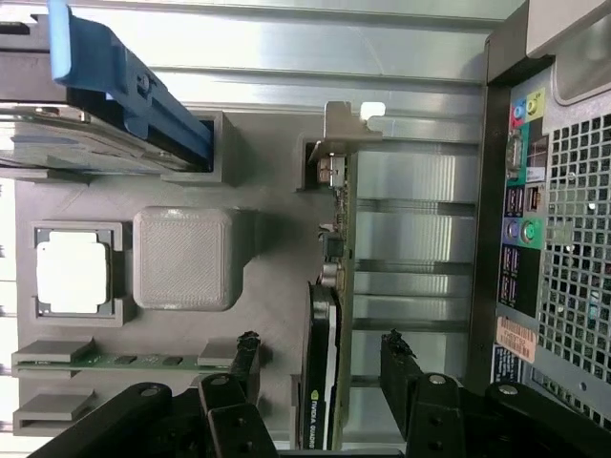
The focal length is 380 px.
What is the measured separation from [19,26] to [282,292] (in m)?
0.186

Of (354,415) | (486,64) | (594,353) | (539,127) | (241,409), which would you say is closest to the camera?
(241,409)

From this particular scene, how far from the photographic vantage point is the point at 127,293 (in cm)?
24.0

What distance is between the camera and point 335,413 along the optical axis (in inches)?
6.85

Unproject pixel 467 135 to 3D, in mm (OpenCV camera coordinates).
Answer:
(107, -64, 246)

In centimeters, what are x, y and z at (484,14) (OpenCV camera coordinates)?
(11.6, -14.1, 24.0)

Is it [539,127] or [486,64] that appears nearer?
[539,127]

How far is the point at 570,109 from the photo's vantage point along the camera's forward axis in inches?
7.00

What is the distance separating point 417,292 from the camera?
252mm

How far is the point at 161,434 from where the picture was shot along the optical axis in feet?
0.293

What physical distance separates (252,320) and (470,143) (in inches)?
7.23

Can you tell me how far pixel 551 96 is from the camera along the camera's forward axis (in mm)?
192

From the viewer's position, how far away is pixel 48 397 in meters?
0.238

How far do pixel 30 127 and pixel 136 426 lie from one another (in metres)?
0.086

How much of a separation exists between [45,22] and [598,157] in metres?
0.203

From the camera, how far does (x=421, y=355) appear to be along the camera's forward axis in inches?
9.98

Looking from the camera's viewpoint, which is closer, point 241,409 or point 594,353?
point 241,409

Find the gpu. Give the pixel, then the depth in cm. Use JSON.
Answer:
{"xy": [343, 219], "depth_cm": 17.4}
